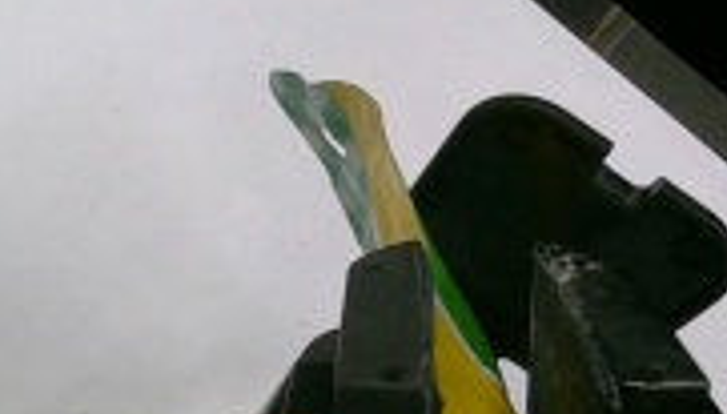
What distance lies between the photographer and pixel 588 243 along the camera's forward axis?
0.201m

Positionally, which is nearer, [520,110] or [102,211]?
[520,110]

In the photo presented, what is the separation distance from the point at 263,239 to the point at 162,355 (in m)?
0.062

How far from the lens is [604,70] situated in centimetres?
45.6

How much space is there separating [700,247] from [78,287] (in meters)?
0.206

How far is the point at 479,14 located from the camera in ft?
1.456

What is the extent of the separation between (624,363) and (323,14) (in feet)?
1.140

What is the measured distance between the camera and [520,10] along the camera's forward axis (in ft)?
1.494

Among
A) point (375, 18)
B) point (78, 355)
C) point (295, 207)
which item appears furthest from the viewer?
point (375, 18)

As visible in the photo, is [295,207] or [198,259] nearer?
[198,259]

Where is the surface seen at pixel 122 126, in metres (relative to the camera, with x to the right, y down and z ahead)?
(-0.092, -0.030, 0.341)

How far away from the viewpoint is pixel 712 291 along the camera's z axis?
0.195m

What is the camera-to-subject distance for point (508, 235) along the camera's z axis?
205 mm

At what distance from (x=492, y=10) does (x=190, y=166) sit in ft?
0.616

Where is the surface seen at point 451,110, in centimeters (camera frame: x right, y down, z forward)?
(4.1, -4.3, 40.5)

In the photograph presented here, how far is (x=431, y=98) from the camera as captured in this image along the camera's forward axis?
40.4 cm

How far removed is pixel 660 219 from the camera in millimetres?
193

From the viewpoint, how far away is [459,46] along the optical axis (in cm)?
42.8

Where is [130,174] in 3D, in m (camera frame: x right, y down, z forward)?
(-0.087, -0.011, 0.332)

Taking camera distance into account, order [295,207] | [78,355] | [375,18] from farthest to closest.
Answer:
[375,18]
[295,207]
[78,355]

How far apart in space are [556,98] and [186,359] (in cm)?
23.0

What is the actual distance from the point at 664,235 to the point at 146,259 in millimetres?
190

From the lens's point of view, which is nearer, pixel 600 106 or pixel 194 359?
pixel 194 359
